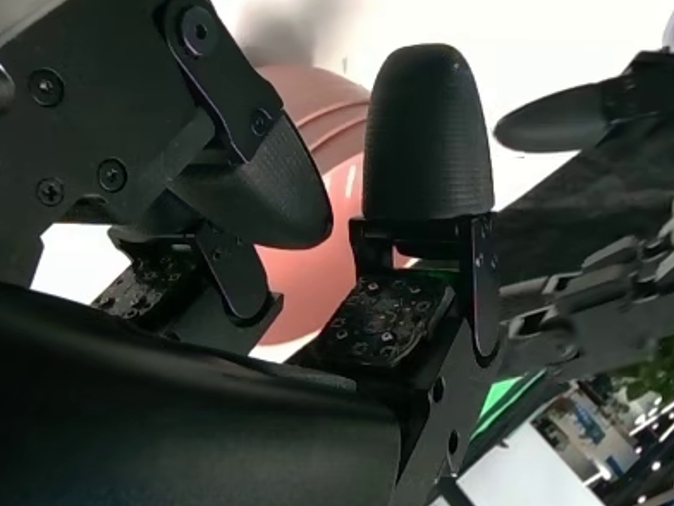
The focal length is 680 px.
Q: Along the camera's depth axis, how much farther is point (673, 482) than point (513, 212), in millimetres? No need to be exact. Number only.
A: 4499
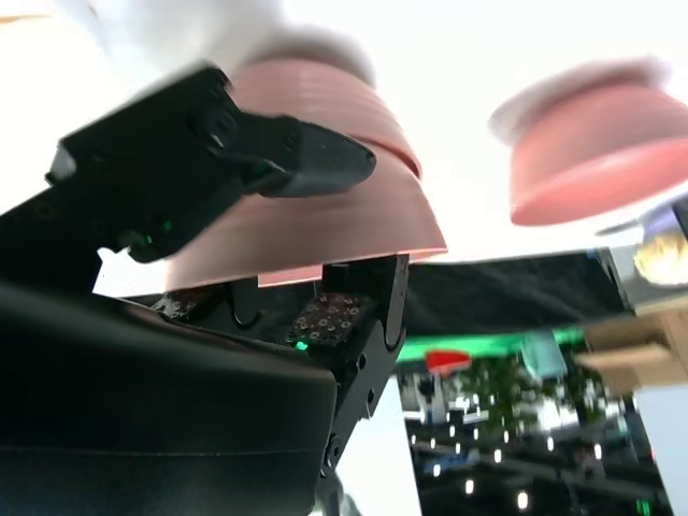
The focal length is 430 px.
Q: Along the camera's depth axis, how much farther is point (500, 364) than point (70, 53), in millimetres? No need to be exact. Number only.
A: 3786
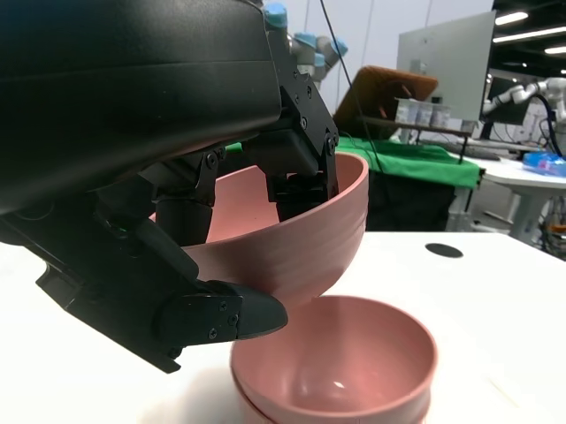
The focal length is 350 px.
Q: Along the camera's depth axis, how much farther is point (434, 96) than point (126, 315), in millimetres? No need to be exact. Number only.
A: 1375
